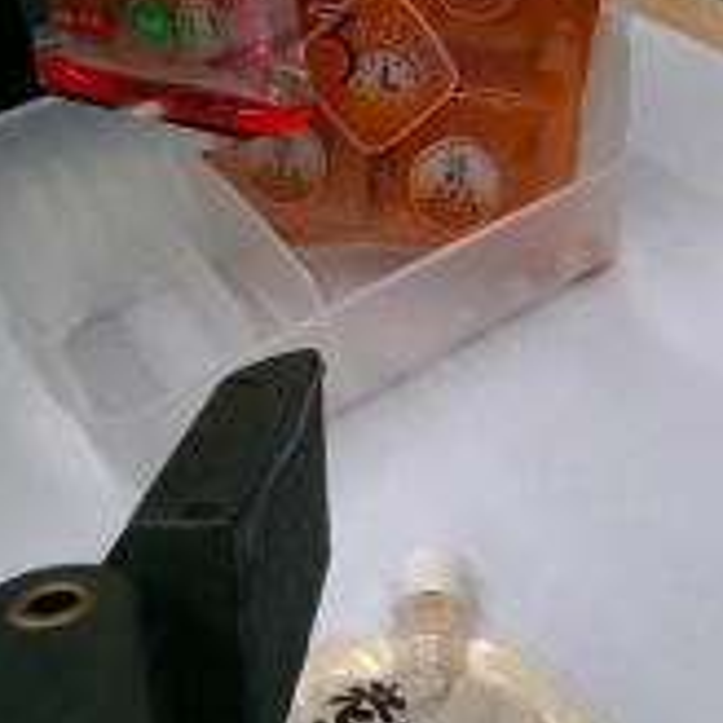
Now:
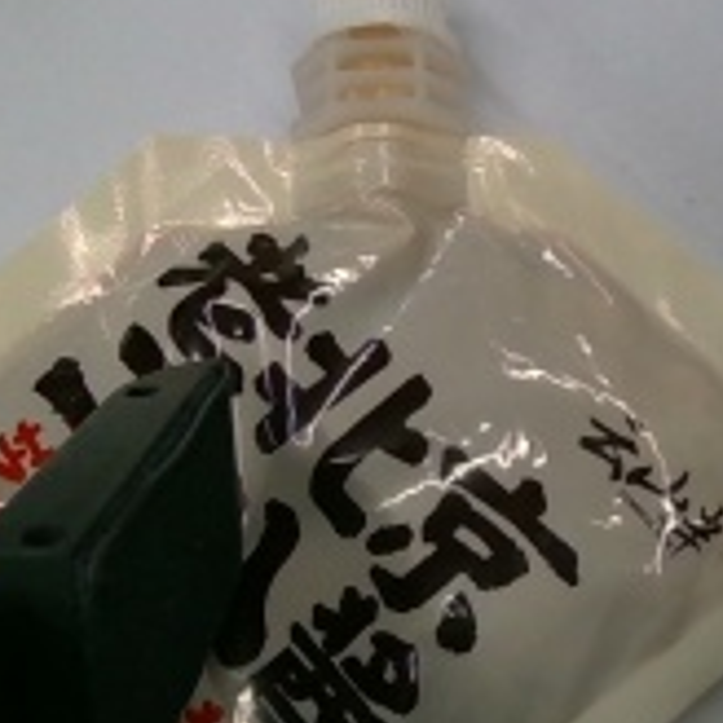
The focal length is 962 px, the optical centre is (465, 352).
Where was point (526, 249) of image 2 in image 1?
[493, 692]
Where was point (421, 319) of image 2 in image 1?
[446, 719]
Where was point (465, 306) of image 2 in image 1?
[466, 717]
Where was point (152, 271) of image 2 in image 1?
[326, 696]
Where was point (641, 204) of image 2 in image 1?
[548, 673]
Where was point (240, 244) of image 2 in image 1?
[367, 685]
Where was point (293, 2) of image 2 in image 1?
[389, 565]
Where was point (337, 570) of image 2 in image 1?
out of view
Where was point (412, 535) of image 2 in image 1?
out of view
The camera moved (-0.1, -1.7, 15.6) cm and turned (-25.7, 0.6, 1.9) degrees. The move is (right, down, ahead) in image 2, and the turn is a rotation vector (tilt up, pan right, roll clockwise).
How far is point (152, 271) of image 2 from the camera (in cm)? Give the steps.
In image 1: (326, 696)
Lens distortion: small
With the camera's turn undone = (326, 696) rotated by (25.7, -0.6, -1.9) degrees = (327, 255)
Parallax in x = 327 - 152 = 175 px
Pixels from centre = 327 - 465 = -138 px
Depth = (focal length · move right - pixels from centre · move ahead) / parallax = (962 · (-0.1) - (-138) · 15.6) / 175 = (-96.2 - (-2152.8)) / 175 = 2056.6 / 175 = 11.8 cm
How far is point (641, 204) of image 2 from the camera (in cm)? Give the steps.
In image 1: (548, 673)
Lens distortion: small
With the camera's turn undone = (548, 673) rotated by (25.7, -0.6, -1.9) degrees = (537, 227)
Parallax in x = 537 - 641 = -104 px
Pixels from centre = 537 - 465 = 72 px
Depth = (focal length · move right - pixels from centre · move ahead) / parallax = (962 · (-0.1) - 72 · 15.6) / (-104) = (-96.2 - 1123.2) / (-104) = -1219.4 / (-104) = 11.7 cm
